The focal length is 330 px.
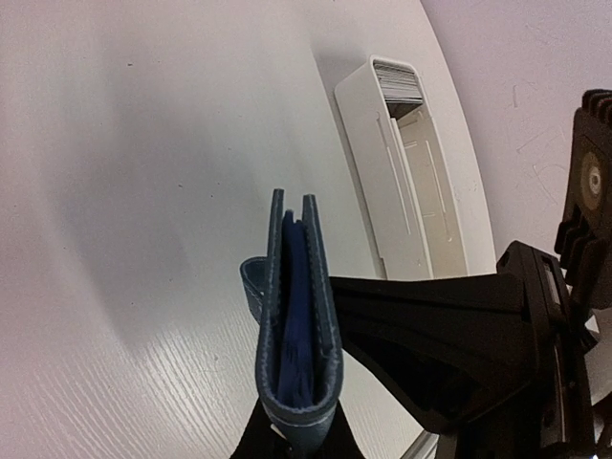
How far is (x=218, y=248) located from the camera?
233 mm

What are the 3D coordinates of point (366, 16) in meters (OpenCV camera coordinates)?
(0.099, -0.295, 0.394)

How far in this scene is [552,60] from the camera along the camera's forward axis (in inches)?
16.75

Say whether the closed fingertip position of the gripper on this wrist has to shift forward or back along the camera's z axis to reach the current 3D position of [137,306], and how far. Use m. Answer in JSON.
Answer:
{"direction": "forward", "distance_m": 0.098}

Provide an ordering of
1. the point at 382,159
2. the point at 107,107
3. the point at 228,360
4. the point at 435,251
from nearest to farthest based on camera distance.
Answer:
the point at 107,107
the point at 228,360
the point at 382,159
the point at 435,251

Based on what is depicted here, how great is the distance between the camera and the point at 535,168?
0.52m

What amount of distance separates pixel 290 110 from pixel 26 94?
8.66 inches

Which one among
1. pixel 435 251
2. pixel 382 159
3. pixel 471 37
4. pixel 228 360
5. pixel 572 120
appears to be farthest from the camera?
pixel 471 37

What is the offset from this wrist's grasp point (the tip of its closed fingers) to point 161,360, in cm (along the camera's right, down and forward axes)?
(-9.2, 3.9, 10.2)

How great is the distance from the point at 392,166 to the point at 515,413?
246mm

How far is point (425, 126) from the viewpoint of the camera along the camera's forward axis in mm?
348

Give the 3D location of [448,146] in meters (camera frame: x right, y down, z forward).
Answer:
(0.251, -0.129, 0.495)

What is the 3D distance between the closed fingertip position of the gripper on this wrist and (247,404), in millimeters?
169

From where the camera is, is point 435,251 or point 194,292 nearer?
point 194,292

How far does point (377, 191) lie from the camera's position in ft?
1.05

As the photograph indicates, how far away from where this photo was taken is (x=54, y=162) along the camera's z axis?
16.4 cm

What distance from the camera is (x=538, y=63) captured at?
1.467 ft

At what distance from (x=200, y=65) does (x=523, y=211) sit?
64.6 centimetres

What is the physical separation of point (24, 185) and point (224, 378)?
192 mm

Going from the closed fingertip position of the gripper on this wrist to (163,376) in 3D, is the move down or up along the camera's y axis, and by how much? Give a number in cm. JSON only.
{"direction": "down", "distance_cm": 5.1}

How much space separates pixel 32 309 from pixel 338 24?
0.42 meters

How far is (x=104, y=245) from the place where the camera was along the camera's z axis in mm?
182

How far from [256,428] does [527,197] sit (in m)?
0.69

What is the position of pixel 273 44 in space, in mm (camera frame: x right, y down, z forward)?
(-23, -174, 284)

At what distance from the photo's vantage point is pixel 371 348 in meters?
0.12

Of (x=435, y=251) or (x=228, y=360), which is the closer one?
(x=228, y=360)

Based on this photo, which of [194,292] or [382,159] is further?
[382,159]
